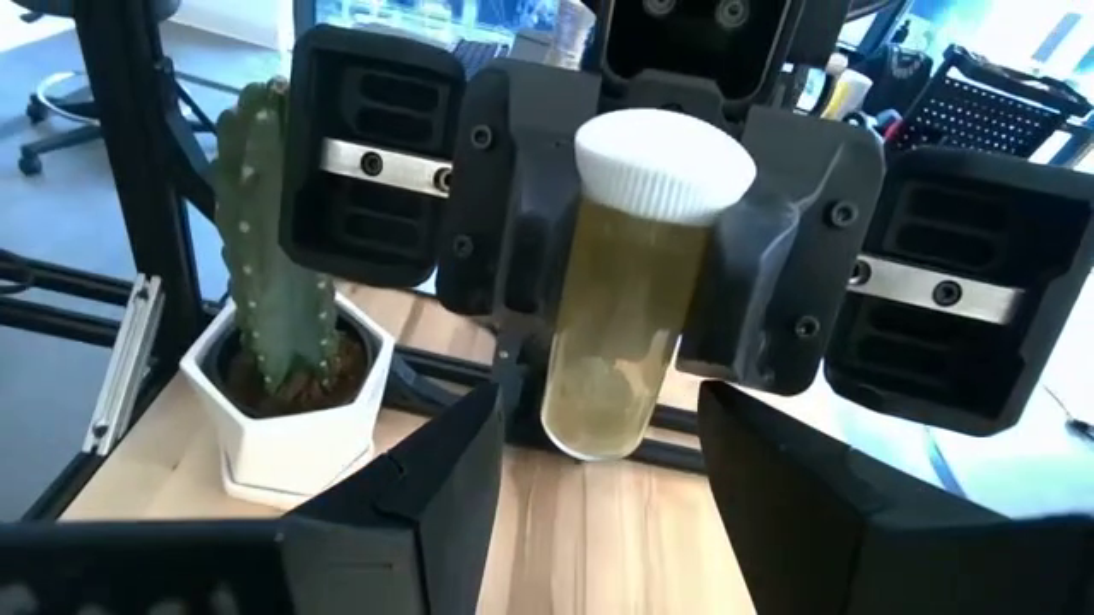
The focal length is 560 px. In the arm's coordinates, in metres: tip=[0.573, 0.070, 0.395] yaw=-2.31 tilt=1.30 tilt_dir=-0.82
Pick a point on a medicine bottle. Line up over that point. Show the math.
Medicine bottle: pixel (631, 291)
Going straight down, the gripper lands at: (610, 402)
Error right in the image ≈ -0.006 m (measured in the arm's xy plane; from this camera angle, the point appears right of the landing spot)
Error up in the image ≈ 0.000 m
Image right, in the arm's axes = (cos(yaw), sin(yaw)) = (cos(-2.31), sin(-2.31)) = (-0.674, -0.739)
Image up, in the arm's axes = (-sin(yaw), cos(yaw)) = (0.739, -0.674)
Move = error right × image right + error up × image up = -0.006 × (-0.674, -0.739) + 0.000 × (0.739, -0.674) = (0.004, 0.004) m
New position = tip + move = (0.573, 0.070) + (0.004, 0.004) = (0.577, 0.074) m
Distance to move = √(0.004² + 0.004²) = 0.006 m
Lined up to begin with (within 0.02 m)? 0.006 < 0.02, so yes
